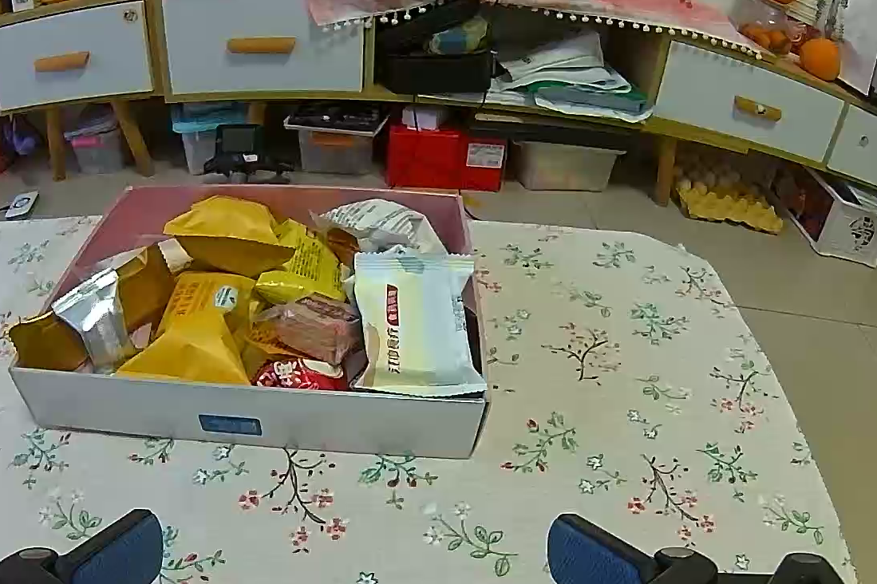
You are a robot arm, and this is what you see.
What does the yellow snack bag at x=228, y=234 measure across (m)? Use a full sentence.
Width-wise, the yellow snack bag at x=228, y=234 comes in at 0.052 meters.
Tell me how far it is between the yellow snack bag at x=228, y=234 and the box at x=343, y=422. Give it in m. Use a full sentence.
The real-world distance between the yellow snack bag at x=228, y=234 and the box at x=343, y=422 is approximately 0.126 meters.
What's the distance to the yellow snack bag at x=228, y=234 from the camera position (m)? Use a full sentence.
In this image, the depth of the yellow snack bag at x=228, y=234 is roughly 0.321 meters.
